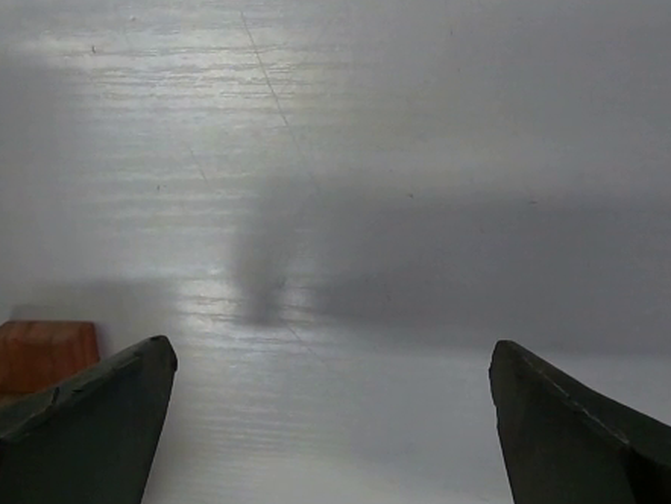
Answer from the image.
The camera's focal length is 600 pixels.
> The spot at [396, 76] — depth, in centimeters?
I'd estimate 15.7 cm.
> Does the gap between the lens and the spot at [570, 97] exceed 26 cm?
no
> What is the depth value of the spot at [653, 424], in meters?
Looks like 0.090 m.
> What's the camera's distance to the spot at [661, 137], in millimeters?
I'd say 153 mm.
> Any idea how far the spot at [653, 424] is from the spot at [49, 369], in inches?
Roughly 6.3 in.
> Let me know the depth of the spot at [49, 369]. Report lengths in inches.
Approximately 6.9 in.
